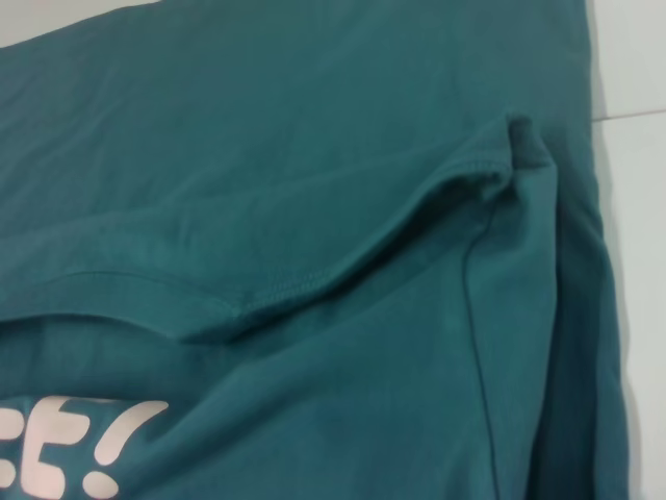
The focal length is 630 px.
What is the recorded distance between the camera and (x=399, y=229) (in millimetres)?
277

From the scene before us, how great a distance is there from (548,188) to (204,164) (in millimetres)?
200

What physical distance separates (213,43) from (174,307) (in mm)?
220

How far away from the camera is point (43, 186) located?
16.39 inches

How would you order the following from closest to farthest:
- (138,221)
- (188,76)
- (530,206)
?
(530,206) → (138,221) → (188,76)

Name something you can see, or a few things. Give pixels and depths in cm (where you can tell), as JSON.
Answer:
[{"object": "lettering", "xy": [109, 449]}, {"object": "shirt", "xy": [313, 156], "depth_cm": 34.1}]

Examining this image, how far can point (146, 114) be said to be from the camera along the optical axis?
0.424 meters

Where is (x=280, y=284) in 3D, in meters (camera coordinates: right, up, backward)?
(-0.028, -0.015, -0.297)

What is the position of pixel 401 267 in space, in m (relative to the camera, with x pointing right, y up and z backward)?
(0.027, -0.006, -0.275)

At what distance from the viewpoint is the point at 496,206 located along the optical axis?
27.0 cm

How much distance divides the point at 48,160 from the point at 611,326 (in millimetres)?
369

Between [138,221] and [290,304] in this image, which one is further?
[138,221]

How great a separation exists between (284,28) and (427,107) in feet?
0.477

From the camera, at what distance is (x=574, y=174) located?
27.3cm

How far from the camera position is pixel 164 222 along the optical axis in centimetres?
35.3

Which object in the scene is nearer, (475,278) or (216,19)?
(475,278)

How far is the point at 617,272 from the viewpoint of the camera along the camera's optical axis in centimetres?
24.5

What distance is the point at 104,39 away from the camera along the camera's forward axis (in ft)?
1.673
